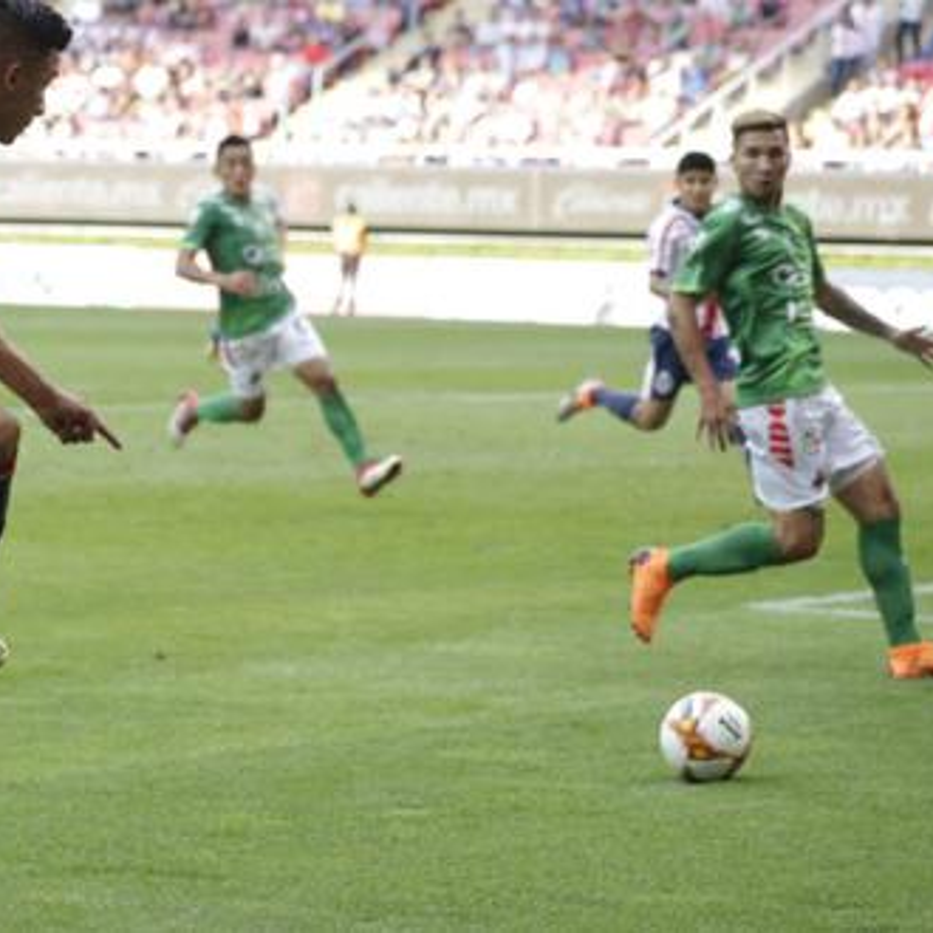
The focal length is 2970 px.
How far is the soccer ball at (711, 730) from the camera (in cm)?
867.2
